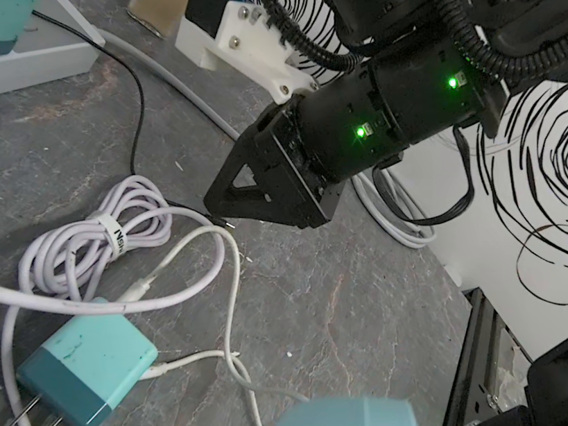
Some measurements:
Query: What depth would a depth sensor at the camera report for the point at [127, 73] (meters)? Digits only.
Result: 0.408
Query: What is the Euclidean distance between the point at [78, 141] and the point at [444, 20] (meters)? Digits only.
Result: 0.246
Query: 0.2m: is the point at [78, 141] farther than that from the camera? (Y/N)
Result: Y
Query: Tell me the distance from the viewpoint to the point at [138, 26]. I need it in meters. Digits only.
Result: 0.460
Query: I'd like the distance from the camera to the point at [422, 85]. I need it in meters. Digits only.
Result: 0.231
